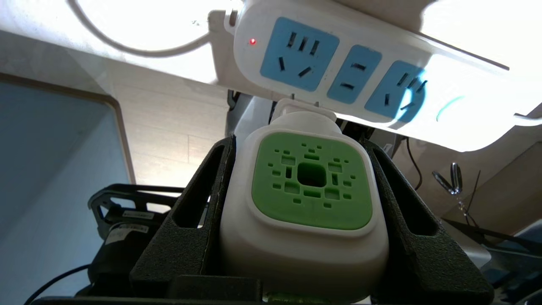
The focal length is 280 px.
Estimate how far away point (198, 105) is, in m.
1.222
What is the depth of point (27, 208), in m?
0.915
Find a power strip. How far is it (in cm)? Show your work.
Pixel: (399, 84)
Endpoints: (356, 122), (393, 25)
Apparent size = √((393 - 356)² + (122 - 25)²) = 104 px
Actual size ≈ 5.6 cm
Distance = focal length · actual size / apparent size = 280 · 5.6 / 104 = 15.1 cm
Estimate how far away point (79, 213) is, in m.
1.187
